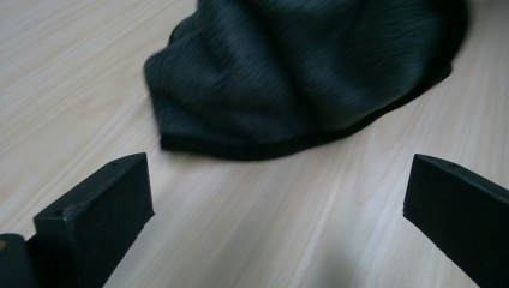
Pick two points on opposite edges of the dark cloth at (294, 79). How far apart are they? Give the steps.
Real size: about 20.5 cm
Endpoints: (147, 79), (442, 79)
Size in pixels = 442 - 147 = 295 px
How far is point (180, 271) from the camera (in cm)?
12.4
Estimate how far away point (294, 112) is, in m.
0.15
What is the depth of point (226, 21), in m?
0.13
